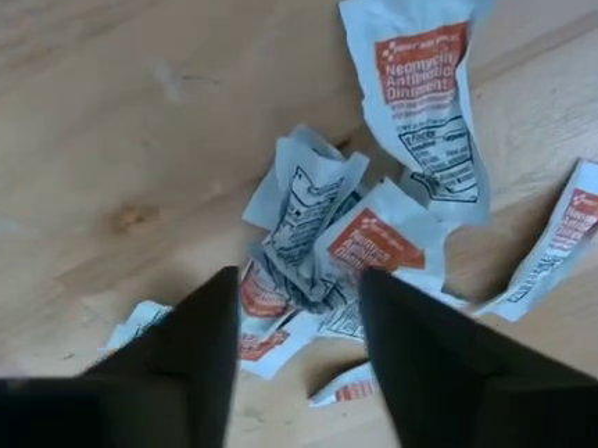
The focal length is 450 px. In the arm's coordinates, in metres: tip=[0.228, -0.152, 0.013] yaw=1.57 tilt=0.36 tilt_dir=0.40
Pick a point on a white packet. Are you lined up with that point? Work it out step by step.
White packet: pixel (411, 24)
Where the gripper would land: (288, 249)
Gap right in the picture ≈ 0.024 m
Gap up in the picture ≈ 0.055 m
Picture right, in the arm's axes = (cos(yaw), sin(yaw)) = (cos(1.57), sin(1.57)) = (0.001, 1.000)
Picture up, in the arm's axes = (-sin(yaw), cos(yaw)) = (-1.000, 0.001)
Move = gap right * picture right + gap up * picture up = 0.024 * (0.001, 1.000) + 0.055 * (-1.000, 0.001) = (-0.055, 0.024) m
Goal = tip + move = (0.228, -0.152) + (-0.055, 0.024) = (0.173, -0.128) m
Distance to move = sqrt((-0.055)^2 + 0.024^2) = 0.060 m
Lined up (within 0.02 m)? 0.060 >= 0.02, so no
